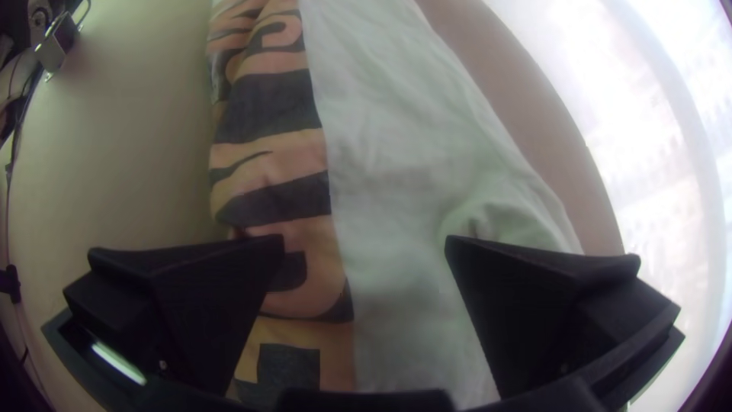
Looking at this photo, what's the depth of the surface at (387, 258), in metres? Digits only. 0.124
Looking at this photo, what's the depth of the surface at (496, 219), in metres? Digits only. 0.110
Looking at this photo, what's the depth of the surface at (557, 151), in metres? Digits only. 0.220
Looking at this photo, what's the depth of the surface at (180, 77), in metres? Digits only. 0.169
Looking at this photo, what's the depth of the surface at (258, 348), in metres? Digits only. 0.097
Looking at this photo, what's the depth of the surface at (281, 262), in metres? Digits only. 0.103
